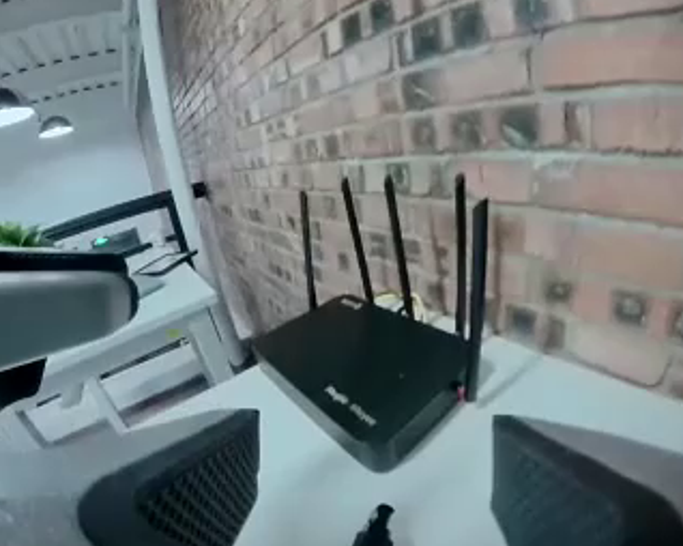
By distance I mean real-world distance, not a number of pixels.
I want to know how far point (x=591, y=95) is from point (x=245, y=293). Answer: 157 centimeters
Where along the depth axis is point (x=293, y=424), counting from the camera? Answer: 34 centimeters
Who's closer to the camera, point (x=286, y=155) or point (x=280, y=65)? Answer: Point (x=280, y=65)
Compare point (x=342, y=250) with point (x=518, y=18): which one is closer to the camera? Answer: Point (x=518, y=18)
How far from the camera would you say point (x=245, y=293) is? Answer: 160 centimeters
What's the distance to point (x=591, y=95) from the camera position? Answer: 22 centimeters
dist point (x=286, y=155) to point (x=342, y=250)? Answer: 27 centimeters
